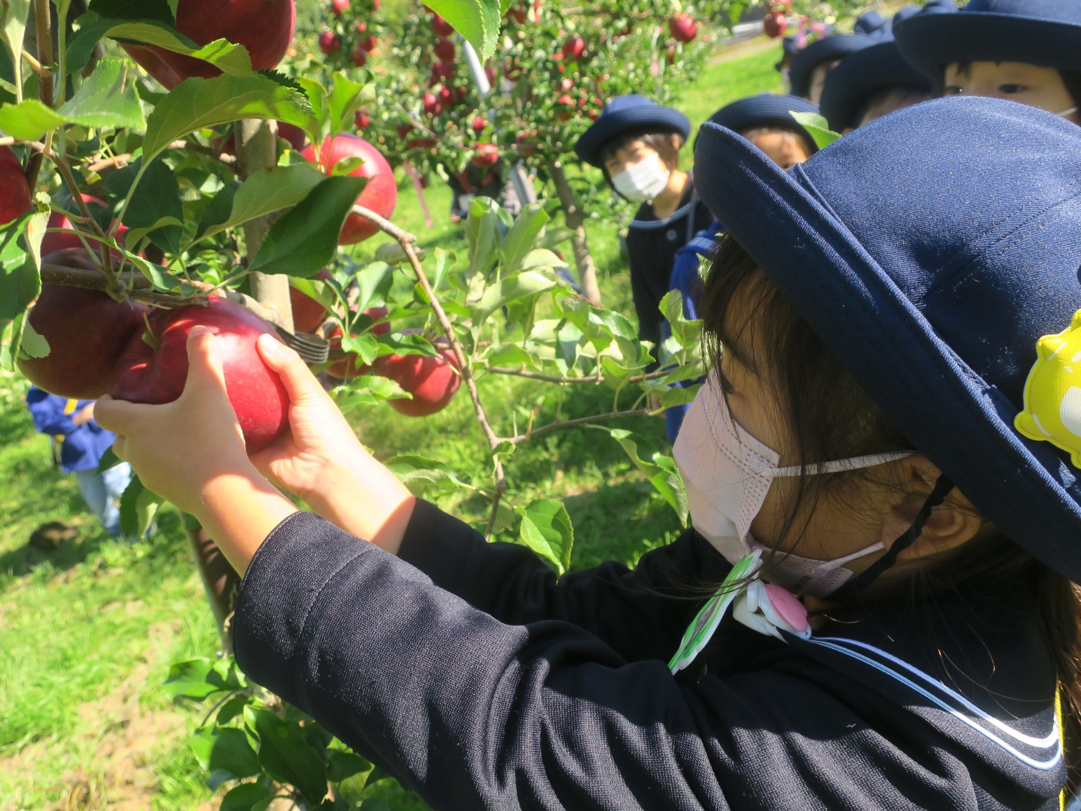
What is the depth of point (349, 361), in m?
1.223
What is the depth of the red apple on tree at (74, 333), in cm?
84.6
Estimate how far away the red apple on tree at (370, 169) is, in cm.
110.6
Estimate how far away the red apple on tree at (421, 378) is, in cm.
136.5
